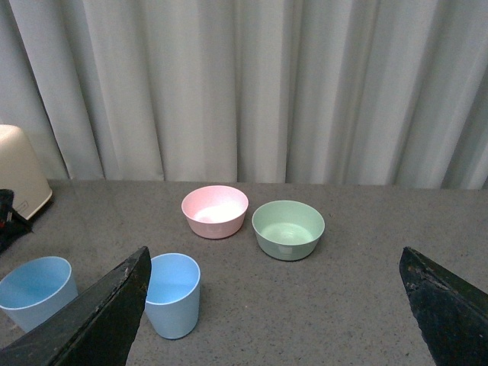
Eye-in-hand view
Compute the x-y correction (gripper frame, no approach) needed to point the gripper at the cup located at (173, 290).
Left 10.4 cm, then down 25.4 cm
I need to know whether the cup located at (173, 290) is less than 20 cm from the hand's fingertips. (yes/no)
No
